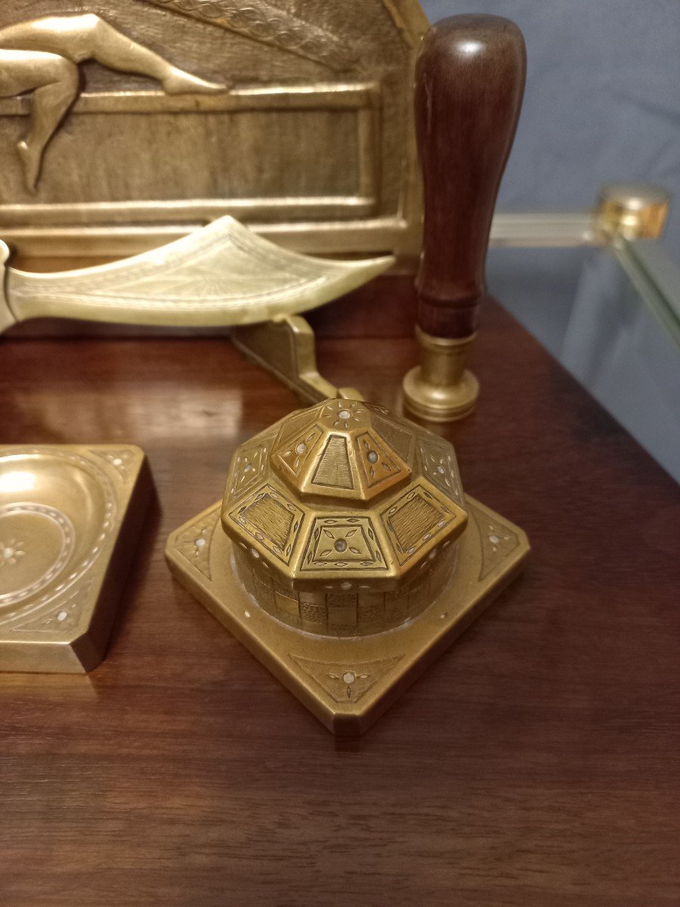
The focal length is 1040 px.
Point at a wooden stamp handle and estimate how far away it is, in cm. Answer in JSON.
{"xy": [462, 157], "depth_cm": 30.5}
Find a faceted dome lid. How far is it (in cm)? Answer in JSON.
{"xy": [344, 499], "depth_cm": 26.4}
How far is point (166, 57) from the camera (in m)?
0.341
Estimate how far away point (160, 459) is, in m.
0.351
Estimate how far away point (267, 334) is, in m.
0.380
